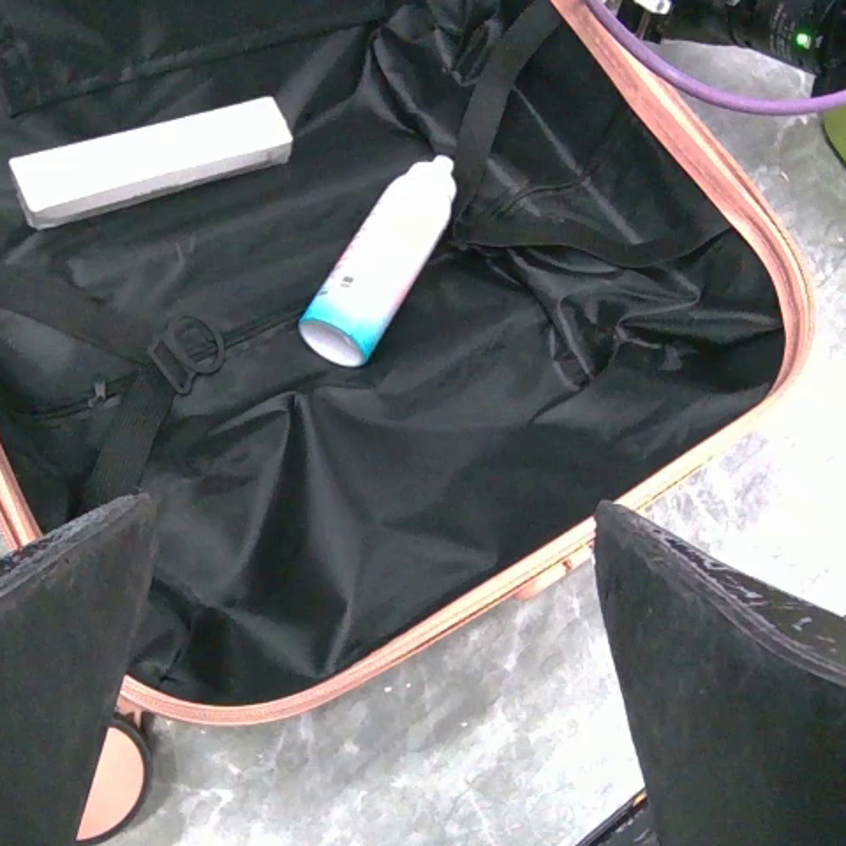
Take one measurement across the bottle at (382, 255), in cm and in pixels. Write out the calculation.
Physical size ~ 4.2 cm
Edges: (355, 237), (414, 276)
Size in pixels = sqrt((414 - 355)**2 + (276 - 237)**2) = 71 px
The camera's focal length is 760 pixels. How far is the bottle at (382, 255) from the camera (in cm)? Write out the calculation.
Distance = focal length * physical size / size in pixels = 760 * 4.2 / 71 = 45.0 cm
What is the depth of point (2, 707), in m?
0.094
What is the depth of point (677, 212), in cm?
46.5
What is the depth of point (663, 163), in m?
0.459
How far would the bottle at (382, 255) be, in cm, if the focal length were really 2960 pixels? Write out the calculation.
Distance = focal length * physical size / size in pixels = 2960 * 4.2 / 71 = 175.1 cm
